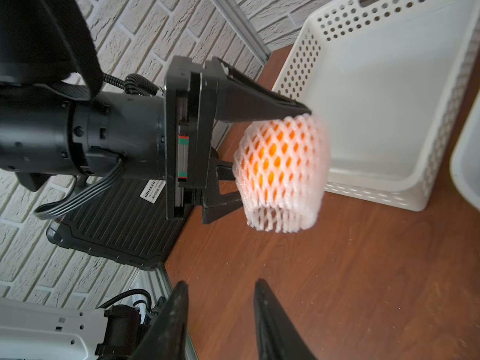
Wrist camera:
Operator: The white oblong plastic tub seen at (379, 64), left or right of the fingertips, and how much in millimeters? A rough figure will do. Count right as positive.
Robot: 254
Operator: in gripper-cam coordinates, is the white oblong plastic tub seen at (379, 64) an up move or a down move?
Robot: up
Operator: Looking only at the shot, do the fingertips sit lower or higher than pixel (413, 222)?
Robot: lower
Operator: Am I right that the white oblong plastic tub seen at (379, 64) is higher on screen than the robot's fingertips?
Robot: yes
